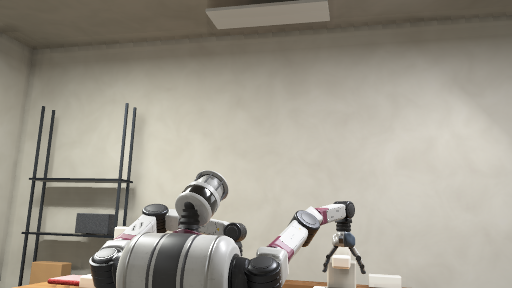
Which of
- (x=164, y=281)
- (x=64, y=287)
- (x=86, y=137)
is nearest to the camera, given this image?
(x=164, y=281)

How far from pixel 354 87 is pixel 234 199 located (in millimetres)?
1601

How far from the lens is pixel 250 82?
14.450 ft

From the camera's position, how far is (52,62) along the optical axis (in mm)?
5040

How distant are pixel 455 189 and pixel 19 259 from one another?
449.5 cm

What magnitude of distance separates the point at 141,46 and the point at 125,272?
4022 mm

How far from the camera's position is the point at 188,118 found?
176.80 inches

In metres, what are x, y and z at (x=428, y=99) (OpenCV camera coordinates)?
(1.598, -0.412, 3.957)

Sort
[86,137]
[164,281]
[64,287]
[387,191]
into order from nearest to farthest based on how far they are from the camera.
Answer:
[164,281]
[64,287]
[387,191]
[86,137]

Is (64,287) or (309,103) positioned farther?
(309,103)

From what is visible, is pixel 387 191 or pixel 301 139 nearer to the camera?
pixel 387 191

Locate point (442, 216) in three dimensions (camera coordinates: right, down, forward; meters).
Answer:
(1.633, 0.635, 3.741)

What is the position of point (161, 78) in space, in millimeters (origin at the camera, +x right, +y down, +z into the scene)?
(-1030, -714, 4657)

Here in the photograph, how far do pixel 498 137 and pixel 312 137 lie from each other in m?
1.631

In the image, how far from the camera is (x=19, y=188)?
15.795 ft

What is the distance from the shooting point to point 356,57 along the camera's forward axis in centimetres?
419.3

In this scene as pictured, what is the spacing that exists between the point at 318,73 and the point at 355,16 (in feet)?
2.079

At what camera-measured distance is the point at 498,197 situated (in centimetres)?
366.7

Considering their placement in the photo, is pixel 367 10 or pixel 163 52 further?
pixel 163 52

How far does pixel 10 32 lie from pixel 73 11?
1058 mm

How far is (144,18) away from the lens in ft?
13.939

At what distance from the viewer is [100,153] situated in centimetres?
465.7

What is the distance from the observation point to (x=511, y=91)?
149.74 inches
